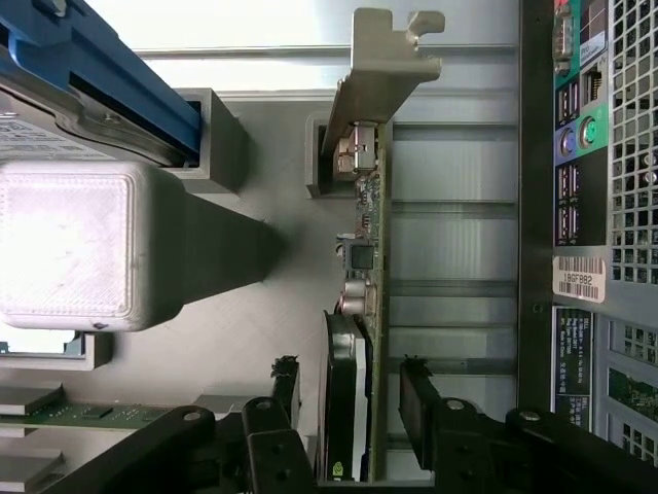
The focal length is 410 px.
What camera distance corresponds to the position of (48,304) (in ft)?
0.214

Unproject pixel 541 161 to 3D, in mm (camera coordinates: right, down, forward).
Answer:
(98, -42, 185)

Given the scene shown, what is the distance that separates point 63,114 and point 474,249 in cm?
18.0

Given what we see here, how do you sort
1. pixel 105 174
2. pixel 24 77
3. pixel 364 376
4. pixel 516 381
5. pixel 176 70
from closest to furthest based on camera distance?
pixel 105 174 < pixel 24 77 < pixel 364 376 < pixel 516 381 < pixel 176 70

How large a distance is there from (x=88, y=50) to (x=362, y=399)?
0.394 ft

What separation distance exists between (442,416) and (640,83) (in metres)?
0.127

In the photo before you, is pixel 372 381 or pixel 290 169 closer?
pixel 372 381

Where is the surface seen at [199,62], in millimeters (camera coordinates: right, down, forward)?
(-68, -101, 213)

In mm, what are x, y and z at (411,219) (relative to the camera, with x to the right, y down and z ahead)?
(43, -17, 208)

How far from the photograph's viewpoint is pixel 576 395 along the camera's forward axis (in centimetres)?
18.5

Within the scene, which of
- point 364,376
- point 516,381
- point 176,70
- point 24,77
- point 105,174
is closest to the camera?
point 105,174

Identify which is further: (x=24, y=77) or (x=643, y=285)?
(x=643, y=285)

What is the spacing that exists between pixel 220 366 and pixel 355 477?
4.06 inches

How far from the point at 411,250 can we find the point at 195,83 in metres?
0.144

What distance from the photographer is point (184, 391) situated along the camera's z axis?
0.209m

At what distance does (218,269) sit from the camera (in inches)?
4.53

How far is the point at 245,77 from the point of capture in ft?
0.696

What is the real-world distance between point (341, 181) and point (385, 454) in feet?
0.459

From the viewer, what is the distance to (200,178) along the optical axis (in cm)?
16.7

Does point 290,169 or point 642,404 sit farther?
point 290,169

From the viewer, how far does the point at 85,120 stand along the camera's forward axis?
0.113 metres

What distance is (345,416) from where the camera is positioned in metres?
0.127

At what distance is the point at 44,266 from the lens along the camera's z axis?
65 millimetres
